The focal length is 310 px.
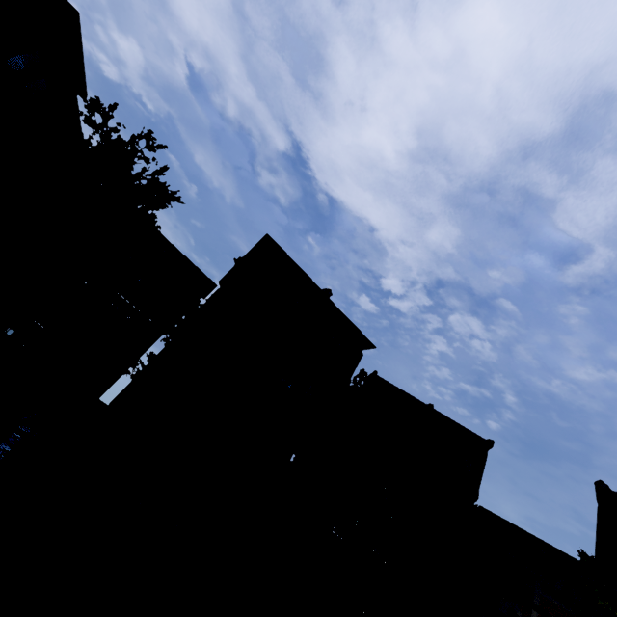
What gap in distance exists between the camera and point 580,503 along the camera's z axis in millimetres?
79188

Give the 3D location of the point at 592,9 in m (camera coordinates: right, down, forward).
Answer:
(72.93, -76.90, 79.25)

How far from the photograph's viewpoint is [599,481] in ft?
71.8

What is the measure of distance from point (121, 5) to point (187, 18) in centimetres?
1439

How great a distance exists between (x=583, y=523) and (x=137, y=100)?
155 meters

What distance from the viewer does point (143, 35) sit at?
247 ft

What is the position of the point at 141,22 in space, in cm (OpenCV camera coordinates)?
(-4046, -6914, 7462)

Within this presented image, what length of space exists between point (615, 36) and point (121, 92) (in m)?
127

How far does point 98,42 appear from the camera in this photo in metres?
72.4

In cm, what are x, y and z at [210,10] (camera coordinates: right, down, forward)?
(-2484, -7574, 7831)

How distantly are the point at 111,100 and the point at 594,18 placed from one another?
4910 inches

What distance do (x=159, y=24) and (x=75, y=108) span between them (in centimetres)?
8097

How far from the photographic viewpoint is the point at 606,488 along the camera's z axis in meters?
21.4

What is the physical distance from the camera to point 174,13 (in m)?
76.3

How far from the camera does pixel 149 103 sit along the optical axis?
79.2 metres

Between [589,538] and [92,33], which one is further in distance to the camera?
[589,538]

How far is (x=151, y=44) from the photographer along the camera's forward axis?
76.5 m

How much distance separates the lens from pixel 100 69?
73688 millimetres

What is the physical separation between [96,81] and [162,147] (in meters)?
90.9
